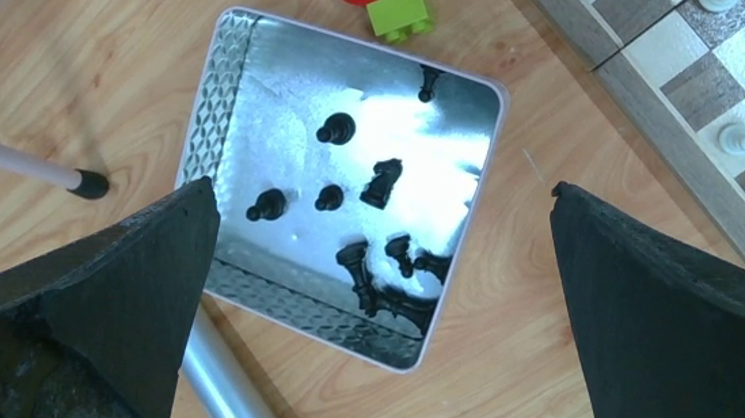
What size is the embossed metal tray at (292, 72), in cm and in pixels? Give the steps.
Actual size: about 18.0 cm
Opposite edges: (183, 148), (464, 231)
Size in pixels = sqrt((464 - 183)^2 + (231 - 148)^2) = 293 px
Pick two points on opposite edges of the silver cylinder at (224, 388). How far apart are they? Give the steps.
Actual size: about 3.1 cm
Opposite edges: (202, 403), (245, 375)
Size in pixels = sqrt((245 - 202)^2 + (403 - 375)^2) = 51 px
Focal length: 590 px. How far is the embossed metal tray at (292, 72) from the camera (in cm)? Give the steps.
Depth = focal length * actual size / size in pixels = 590 * 18.0 / 293 = 36.2 cm
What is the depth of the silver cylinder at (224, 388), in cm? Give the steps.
Depth = focal length * actual size / size in pixels = 590 * 3.1 / 51 = 35.9 cm
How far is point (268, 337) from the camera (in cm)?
40.1
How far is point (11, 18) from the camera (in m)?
0.432
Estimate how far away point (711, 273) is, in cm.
9.0
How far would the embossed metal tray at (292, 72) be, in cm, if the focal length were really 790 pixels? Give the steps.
Depth = focal length * actual size / size in pixels = 790 * 18.0 / 293 = 48.5 cm
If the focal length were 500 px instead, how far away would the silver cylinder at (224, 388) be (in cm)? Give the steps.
Depth = focal length * actual size / size in pixels = 500 * 3.1 / 51 = 30.4 cm
